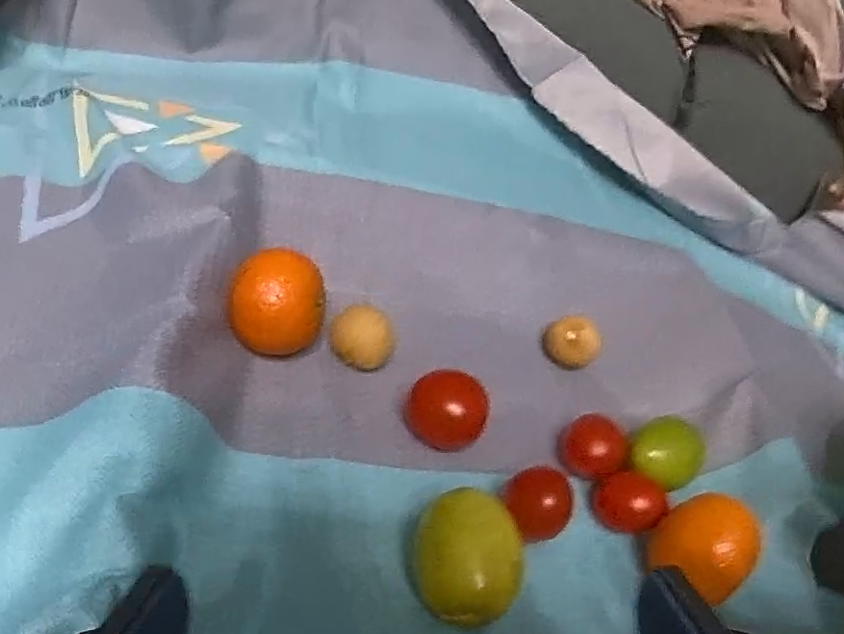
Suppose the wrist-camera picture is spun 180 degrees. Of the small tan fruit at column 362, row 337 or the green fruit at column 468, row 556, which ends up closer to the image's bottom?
The small tan fruit.
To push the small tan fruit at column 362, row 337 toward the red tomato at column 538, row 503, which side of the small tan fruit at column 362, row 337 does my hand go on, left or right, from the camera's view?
Left.
